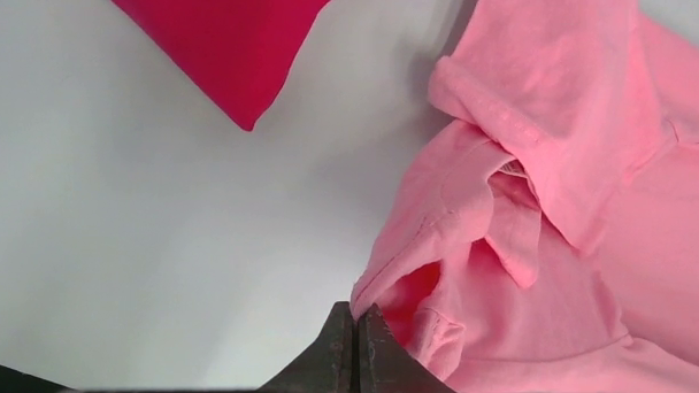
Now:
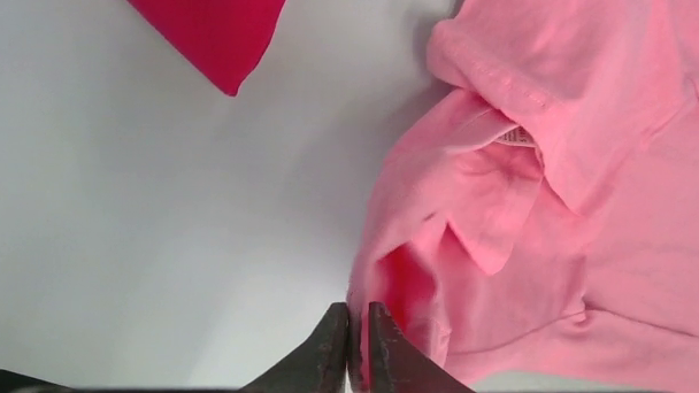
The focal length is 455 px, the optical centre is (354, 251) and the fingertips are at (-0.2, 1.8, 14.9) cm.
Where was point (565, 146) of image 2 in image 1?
[558, 181]
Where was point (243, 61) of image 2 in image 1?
[259, 99]
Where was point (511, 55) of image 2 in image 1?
[505, 94]
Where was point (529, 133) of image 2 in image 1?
[521, 165]
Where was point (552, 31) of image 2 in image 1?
[539, 76]
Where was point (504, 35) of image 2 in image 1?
[497, 75]
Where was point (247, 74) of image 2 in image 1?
[263, 110]
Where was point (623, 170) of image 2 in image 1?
[611, 204]
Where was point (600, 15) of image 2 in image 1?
[581, 64]
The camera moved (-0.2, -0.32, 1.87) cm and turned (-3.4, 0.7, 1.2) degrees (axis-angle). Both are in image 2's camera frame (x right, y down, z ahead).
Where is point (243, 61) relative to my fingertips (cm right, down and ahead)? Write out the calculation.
Same point in image 1: (259, 99)
Lens distortion: small
With the camera's turn undone = (259, 99) rotated by (3.4, -0.7, -1.2) degrees = (247, 70)
Shift in y = 70 - 61 = 9 px, too small to triangulate
Depth ≈ 19.7 cm
Right of the camera = (x - centre x) * depth / focal length = (243 - 354) * 19.7 / 455 = -4.8 cm
Down from the camera = (y - centre y) * depth / focal length = (61 - 251) * 19.7 / 455 = -8.2 cm
Offset = (right, down, depth) - fingertips = (-4.8, -8.2, 19.7) - (-0.2, 1.8, 14.9) = (-4.6, -10.0, 4.8) cm
Between the fingers? no
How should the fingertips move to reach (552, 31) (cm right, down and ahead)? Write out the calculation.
Same point in image 1: (539, 76)
Lens distortion: small
With the camera's turn undone = (539, 76) rotated by (3.4, -0.7, -1.2) degrees = (533, 41)
Shift in x = 533 - 552 = -19 px
Pixels from centre = 533 - 354 = 179 px
Depth = (focal length * move right - pixels from centre * move ahead) / shift = (455 * (-0.2) - 179 * 1.87) / (-19) = (-91 - 334.73) / (-19) = -425.73 / (-19) = 22.4 cm
Right of the camera ≈ 9.9 cm
Down from the camera ≈ -10.9 cm
Offset = (right, down, depth) - fingertips = (9.9, -10.9, 22.4) - (-0.2, 1.8, 14.9) = (10.1, -12.7, 7.5) cm
Between the fingers? no
